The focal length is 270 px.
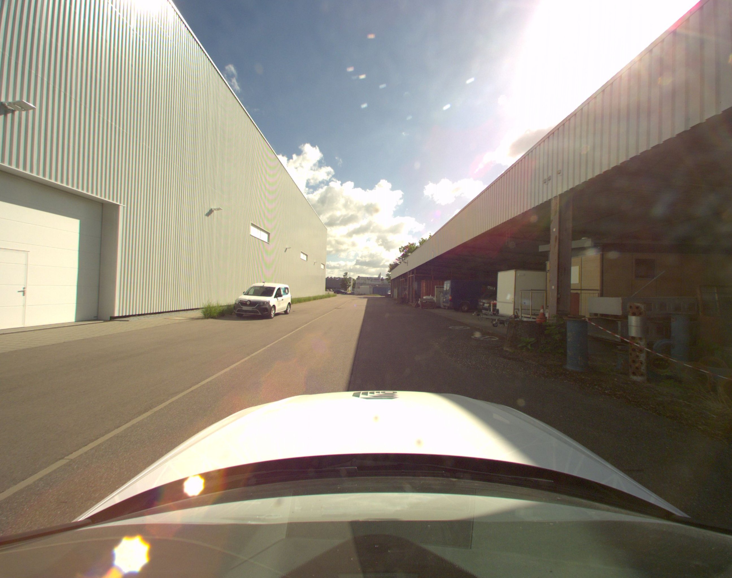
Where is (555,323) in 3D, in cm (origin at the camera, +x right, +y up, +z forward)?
(420, -80, 623)

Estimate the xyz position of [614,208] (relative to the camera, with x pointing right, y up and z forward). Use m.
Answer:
(10.33, 3.29, 11.60)

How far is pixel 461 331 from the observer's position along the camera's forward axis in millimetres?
10186

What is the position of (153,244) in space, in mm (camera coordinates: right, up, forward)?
(-9687, 1886, 12178)

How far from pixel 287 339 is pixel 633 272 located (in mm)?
10383

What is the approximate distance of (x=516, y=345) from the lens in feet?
21.7

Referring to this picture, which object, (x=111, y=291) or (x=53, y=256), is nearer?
(x=53, y=256)

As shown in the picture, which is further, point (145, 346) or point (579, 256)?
point (579, 256)

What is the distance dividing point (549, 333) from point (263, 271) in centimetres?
2314

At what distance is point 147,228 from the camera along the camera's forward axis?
11844 millimetres

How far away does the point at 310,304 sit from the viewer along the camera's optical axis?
27052 millimetres

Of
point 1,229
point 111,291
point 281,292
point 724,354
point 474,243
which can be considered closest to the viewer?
point 724,354

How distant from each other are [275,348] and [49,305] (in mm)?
7953

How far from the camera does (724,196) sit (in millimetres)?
9557

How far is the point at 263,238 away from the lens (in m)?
24.9

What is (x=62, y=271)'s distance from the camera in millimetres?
9188

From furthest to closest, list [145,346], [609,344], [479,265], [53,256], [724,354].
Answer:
[479,265] > [53,256] > [145,346] > [609,344] > [724,354]

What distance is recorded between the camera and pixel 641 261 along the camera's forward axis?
8097 mm

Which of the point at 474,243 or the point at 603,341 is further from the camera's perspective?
the point at 474,243

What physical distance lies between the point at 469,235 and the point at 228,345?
10.7 meters

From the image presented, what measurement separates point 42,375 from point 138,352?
71.2 inches

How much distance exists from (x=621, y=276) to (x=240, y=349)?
1078cm

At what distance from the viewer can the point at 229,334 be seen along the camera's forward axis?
9.23 meters
